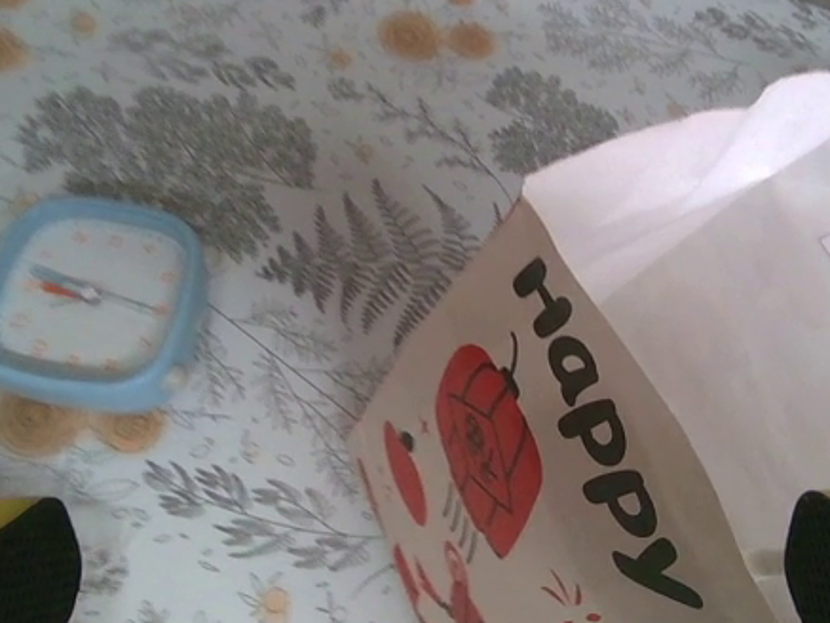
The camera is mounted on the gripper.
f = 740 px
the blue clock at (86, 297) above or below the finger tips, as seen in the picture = above
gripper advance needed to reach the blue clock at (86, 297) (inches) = 8.4
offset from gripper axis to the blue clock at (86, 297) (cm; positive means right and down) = [-14.7, 8.5]
